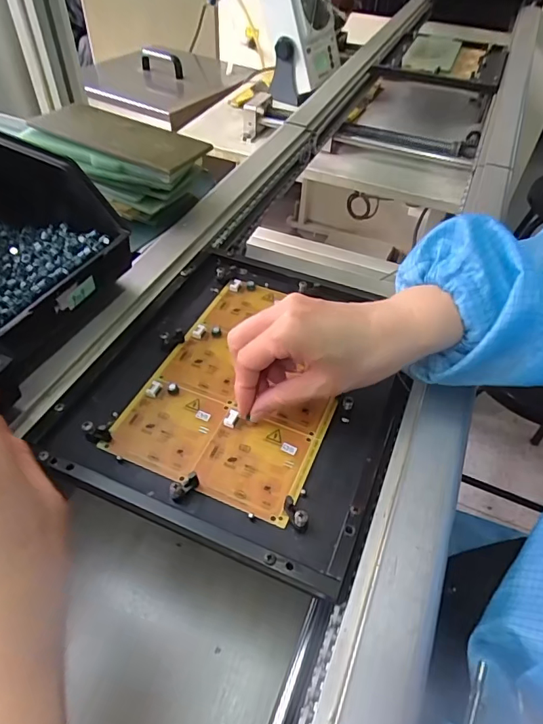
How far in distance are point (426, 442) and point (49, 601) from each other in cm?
25.6

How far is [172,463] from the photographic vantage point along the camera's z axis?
0.326 m

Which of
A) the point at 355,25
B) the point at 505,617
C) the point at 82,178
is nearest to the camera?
the point at 505,617

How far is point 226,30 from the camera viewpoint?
5.081 feet

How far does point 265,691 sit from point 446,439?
0.710ft

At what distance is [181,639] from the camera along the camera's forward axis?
0.344 metres

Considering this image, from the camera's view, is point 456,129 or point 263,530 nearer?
point 263,530

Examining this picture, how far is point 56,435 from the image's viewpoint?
1.091ft

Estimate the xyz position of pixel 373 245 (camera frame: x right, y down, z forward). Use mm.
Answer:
(366, -418, 1688)

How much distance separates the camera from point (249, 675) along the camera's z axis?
0.332 m

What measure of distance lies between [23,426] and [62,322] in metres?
0.085

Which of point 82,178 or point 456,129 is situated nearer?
point 82,178

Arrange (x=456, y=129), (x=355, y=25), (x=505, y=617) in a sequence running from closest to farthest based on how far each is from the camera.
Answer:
(x=505, y=617) < (x=456, y=129) < (x=355, y=25)

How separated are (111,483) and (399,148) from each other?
2.651ft

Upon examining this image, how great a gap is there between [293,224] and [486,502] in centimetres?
118.3

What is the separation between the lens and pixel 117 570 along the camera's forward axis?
357 mm

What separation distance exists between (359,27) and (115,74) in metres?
0.749

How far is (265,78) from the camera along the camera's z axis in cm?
115.7

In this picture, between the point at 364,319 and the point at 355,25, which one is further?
the point at 355,25

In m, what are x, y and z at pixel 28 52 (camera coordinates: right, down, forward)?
(-0.293, -0.373, 0.568)

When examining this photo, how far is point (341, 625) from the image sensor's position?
258 mm

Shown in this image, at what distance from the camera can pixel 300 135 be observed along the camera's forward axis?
690 mm

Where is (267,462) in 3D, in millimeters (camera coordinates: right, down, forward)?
(-3, 70, 329)
